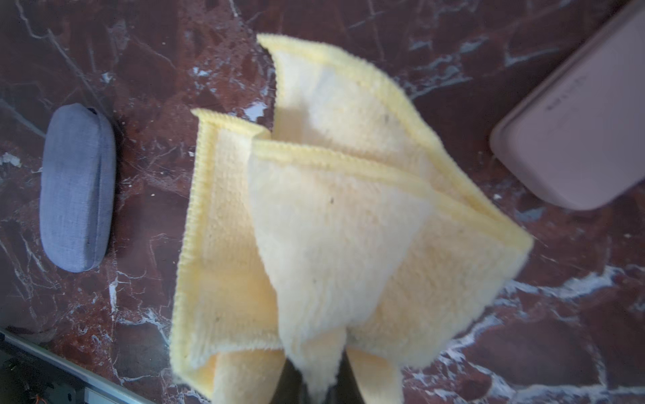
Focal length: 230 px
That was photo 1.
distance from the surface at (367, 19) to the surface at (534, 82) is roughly 127 mm
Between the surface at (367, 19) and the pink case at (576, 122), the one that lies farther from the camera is the surface at (367, 19).
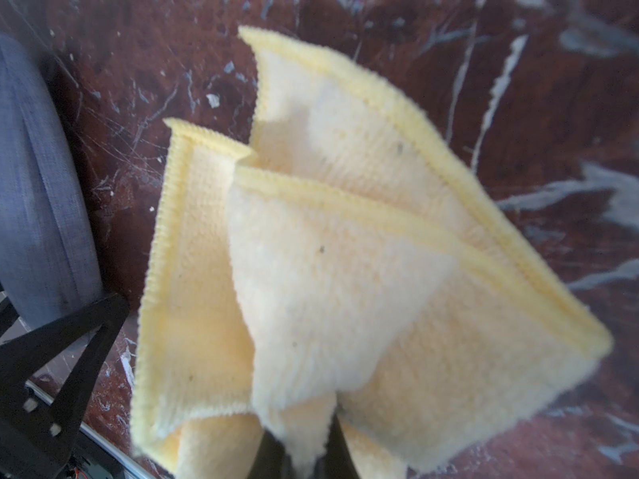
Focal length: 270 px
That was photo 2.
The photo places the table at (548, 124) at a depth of 71 mm.
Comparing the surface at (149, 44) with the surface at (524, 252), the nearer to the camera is the surface at (524, 252).
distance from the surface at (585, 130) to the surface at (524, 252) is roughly 30 mm
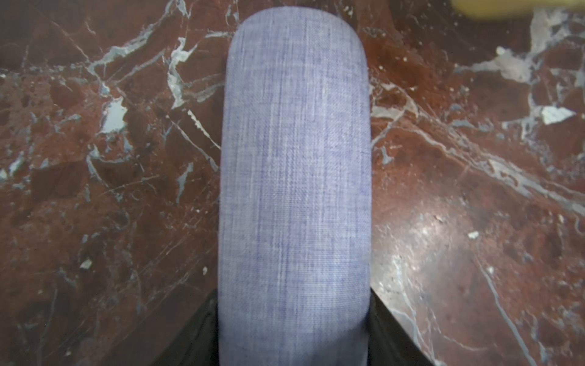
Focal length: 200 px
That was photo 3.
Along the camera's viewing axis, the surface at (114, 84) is 124 mm out.
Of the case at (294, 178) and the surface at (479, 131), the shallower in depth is the case at (294, 178).
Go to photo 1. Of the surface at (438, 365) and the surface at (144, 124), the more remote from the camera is the surface at (144, 124).
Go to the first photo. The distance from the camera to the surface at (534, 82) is 160 mm.
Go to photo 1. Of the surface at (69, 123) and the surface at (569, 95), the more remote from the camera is the surface at (69, 123).
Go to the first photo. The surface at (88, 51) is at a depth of 241 mm.
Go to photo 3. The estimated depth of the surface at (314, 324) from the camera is 67 mm.
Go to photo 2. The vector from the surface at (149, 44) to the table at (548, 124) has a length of 139 mm.
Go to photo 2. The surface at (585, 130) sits 69 mm from the camera.
